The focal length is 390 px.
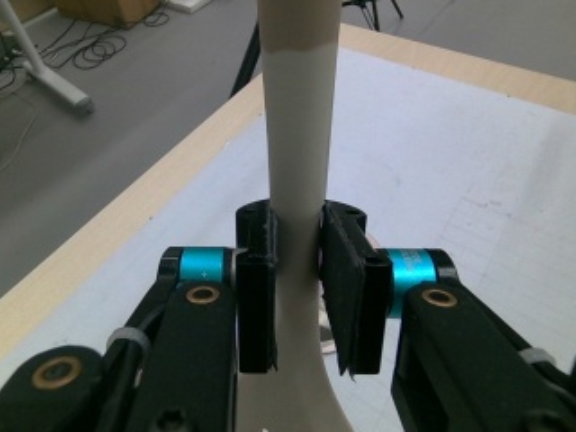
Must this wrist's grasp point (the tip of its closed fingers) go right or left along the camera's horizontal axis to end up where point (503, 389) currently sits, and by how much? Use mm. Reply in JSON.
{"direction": "right", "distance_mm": 27}

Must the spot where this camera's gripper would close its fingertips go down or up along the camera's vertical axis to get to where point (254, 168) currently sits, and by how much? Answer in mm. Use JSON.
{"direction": "up", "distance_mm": 63}

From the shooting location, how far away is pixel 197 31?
74.48 inches

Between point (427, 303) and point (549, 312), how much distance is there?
0.343 m

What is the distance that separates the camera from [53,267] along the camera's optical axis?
0.385 m

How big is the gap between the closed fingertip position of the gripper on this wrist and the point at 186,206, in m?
0.330

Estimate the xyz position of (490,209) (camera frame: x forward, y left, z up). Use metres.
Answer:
(0.411, -0.204, 0.006)

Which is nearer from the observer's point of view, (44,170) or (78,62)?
(44,170)

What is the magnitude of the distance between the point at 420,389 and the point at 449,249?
1.112ft

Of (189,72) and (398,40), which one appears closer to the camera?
(398,40)

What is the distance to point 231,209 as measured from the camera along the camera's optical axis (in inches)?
16.50

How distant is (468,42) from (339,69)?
58.45 inches

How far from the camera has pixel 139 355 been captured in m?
0.061

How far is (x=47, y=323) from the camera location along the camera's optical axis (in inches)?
13.52

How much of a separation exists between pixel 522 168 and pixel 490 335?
0.448 meters

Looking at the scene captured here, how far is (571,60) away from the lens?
5.399 ft

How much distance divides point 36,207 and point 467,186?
52.32 inches

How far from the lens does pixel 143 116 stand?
1.522 m

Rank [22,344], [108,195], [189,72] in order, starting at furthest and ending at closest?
[189,72] > [108,195] > [22,344]

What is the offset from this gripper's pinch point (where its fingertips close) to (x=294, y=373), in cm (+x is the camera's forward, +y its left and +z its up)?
(0.2, -0.1, -3.9)

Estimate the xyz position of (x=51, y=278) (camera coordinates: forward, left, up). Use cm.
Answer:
(37.7, 24.0, -6.3)

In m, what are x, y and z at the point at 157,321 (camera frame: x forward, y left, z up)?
(0.070, 0.024, -0.019)

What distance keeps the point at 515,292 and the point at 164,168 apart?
0.391 m

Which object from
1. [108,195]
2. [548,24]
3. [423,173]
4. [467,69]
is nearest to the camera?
[423,173]

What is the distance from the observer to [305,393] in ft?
0.396

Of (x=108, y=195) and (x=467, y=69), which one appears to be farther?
(x=108, y=195)

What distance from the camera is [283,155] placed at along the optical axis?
93mm
